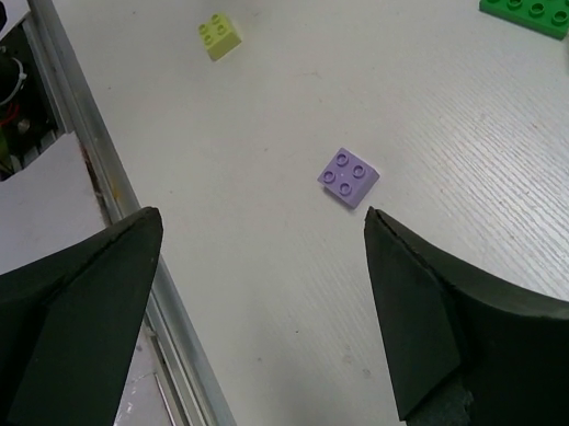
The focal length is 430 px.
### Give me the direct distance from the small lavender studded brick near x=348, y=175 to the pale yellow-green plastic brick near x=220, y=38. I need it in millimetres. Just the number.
193

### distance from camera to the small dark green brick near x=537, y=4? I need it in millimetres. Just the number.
301

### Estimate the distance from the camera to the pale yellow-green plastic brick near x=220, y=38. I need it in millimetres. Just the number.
409

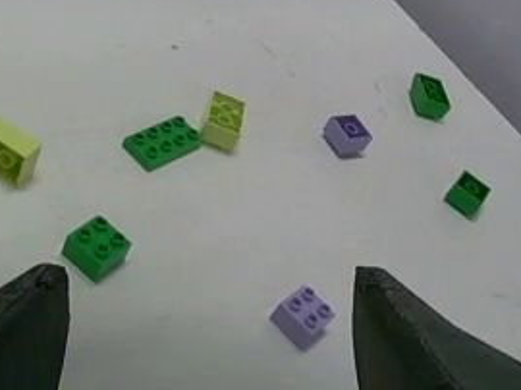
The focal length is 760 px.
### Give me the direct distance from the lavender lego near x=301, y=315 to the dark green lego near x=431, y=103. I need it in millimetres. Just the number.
369

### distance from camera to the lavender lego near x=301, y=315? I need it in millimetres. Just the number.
533

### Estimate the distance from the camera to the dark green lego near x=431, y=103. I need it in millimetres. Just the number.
808

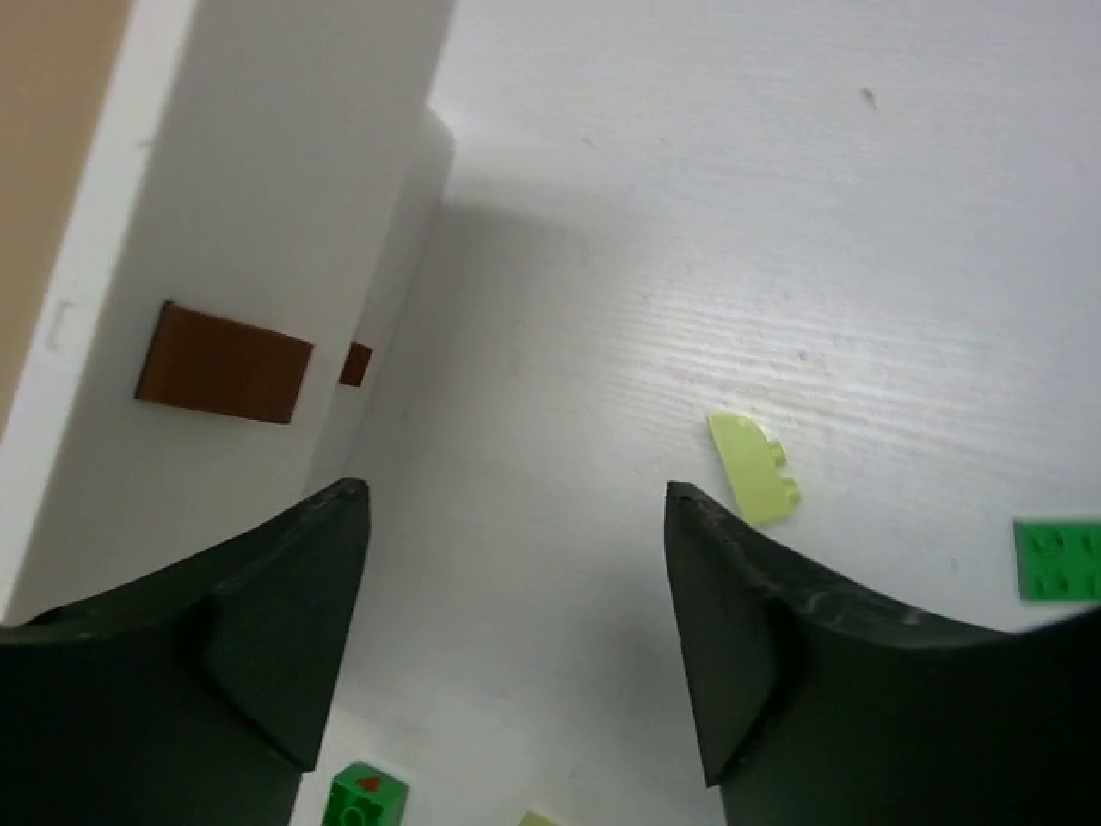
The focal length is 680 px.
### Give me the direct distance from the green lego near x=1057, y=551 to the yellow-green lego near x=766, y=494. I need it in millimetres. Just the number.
108

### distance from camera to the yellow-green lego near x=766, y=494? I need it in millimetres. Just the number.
263

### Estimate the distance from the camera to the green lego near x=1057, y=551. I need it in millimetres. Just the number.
250

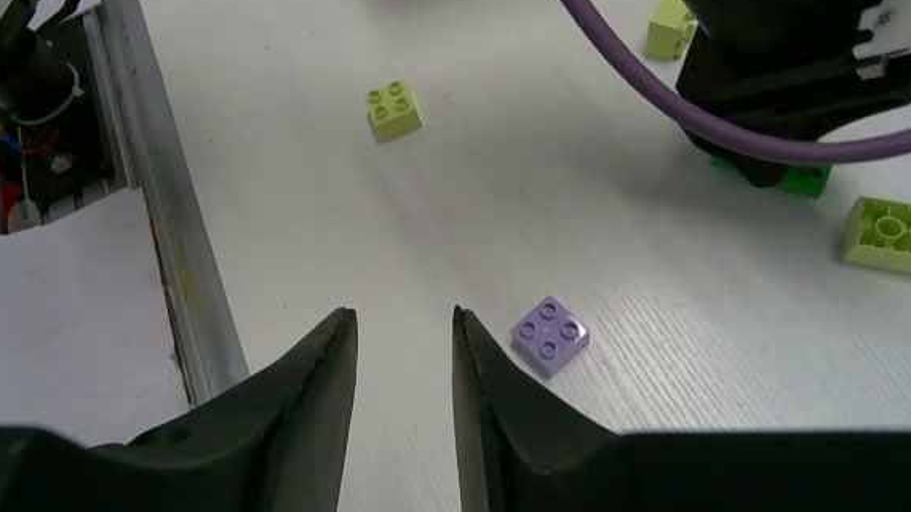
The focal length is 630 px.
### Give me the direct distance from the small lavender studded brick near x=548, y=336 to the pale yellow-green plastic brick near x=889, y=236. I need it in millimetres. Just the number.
195

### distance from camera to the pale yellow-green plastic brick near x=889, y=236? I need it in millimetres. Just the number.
340

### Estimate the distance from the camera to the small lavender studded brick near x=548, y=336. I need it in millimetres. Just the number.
348

